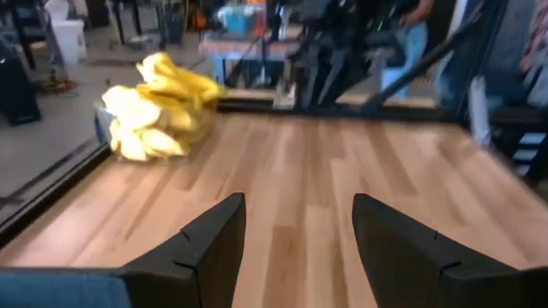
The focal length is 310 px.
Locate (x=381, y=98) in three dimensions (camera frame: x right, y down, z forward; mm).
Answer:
(255, -131, 719)

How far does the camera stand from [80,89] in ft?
12.336

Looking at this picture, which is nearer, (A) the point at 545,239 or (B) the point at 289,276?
(B) the point at 289,276

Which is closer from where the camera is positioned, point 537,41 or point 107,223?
point 107,223

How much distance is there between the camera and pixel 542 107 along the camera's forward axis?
743mm

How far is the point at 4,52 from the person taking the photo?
2687 millimetres

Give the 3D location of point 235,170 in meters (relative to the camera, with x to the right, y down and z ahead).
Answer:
(-0.066, 0.028, 0.527)

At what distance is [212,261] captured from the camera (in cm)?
6.6

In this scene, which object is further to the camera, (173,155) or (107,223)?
(173,155)

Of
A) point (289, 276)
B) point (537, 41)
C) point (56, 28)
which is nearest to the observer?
point (289, 276)

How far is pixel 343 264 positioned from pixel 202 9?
16.942 feet

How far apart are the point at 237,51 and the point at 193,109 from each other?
1349 mm

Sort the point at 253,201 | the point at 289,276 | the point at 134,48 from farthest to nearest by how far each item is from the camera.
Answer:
the point at 134,48 > the point at 253,201 > the point at 289,276

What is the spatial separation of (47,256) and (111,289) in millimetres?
414

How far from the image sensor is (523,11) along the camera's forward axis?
9.076 feet

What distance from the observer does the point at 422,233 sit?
0.245ft

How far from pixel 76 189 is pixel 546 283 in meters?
0.547

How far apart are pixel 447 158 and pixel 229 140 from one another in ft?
1.400

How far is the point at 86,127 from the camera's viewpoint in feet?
9.174

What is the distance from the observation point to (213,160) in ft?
1.822

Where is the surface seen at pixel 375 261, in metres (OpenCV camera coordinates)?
(0.029, 0.031, 0.087)

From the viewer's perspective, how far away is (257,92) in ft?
2.822

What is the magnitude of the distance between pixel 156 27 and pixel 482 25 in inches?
198.08
